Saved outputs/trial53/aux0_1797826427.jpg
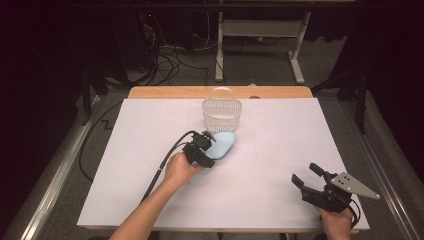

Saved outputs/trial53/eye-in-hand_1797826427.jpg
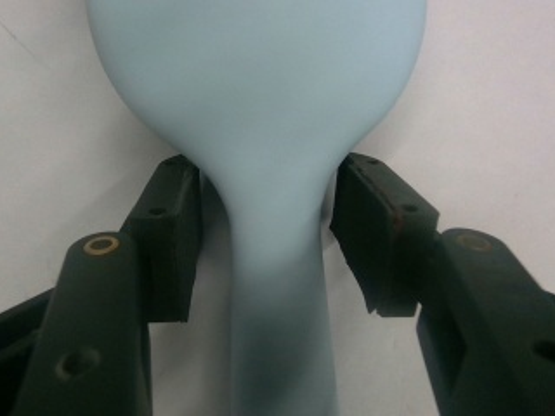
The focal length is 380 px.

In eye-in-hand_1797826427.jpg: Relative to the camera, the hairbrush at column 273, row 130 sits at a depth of 0.08 meters.
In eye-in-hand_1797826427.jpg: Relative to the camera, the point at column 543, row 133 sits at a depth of 0.13 meters.
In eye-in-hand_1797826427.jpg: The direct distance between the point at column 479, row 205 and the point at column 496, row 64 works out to 0.04 meters.
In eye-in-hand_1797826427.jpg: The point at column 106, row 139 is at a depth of 0.10 meters.
